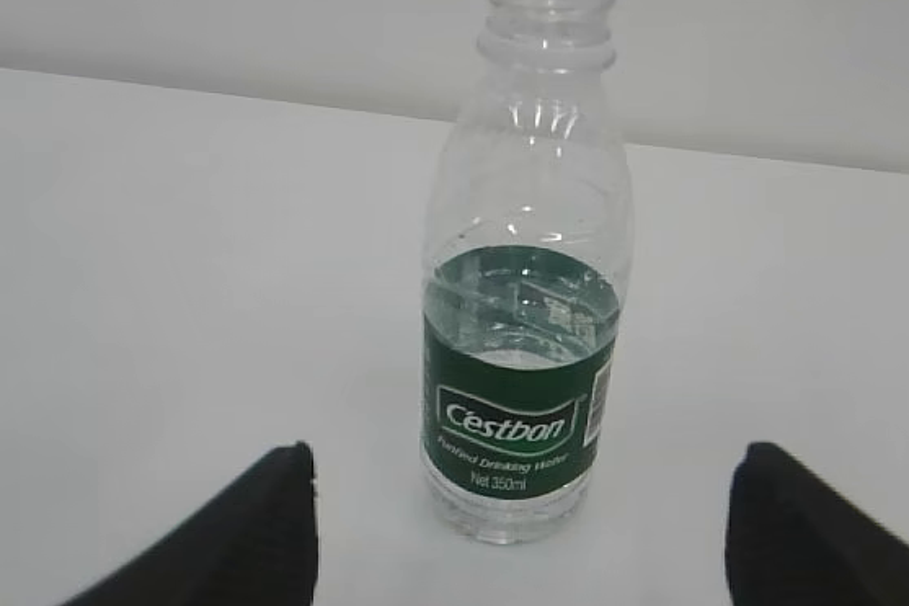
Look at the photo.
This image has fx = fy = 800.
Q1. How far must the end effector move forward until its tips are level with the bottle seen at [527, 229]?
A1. ~0.097 m.

